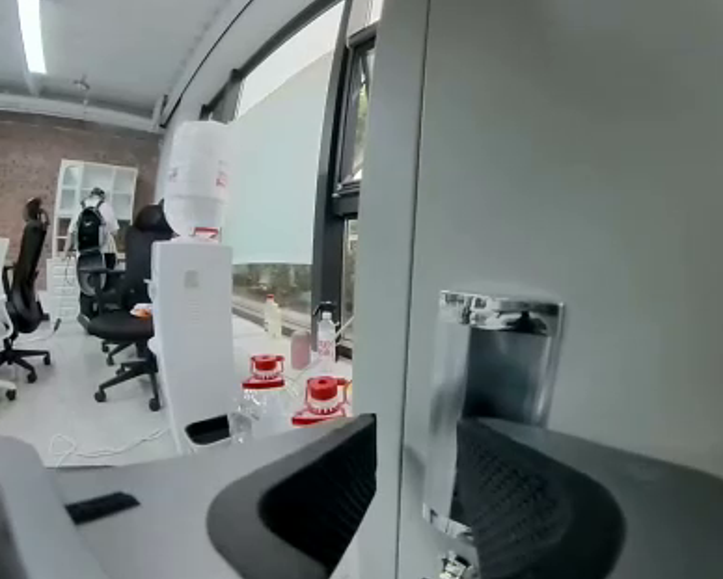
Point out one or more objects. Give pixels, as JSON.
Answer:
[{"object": "white metal locker door", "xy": [710, 192]}, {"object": "water dispenser", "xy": [192, 323]}]

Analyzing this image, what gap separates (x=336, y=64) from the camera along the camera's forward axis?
47.98 inches

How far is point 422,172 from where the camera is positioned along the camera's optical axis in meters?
0.102

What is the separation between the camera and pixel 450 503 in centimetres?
9.9

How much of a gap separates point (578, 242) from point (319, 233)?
125.8 centimetres

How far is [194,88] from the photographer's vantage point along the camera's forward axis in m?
2.706

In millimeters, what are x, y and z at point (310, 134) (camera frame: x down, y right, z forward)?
(-853, -308, 1467)

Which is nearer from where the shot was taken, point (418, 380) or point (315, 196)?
point (418, 380)

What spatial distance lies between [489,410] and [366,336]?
6.2 centimetres

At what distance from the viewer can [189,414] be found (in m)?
1.006

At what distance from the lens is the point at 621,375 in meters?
0.057

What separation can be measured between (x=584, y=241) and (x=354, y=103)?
146.4 cm

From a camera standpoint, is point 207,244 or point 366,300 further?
point 207,244

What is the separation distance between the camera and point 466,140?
88 mm

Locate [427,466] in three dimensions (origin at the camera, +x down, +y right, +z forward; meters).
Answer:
(0.077, 0.026, 0.107)

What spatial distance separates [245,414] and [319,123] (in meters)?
1.403

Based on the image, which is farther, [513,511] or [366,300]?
[366,300]

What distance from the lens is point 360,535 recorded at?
146mm
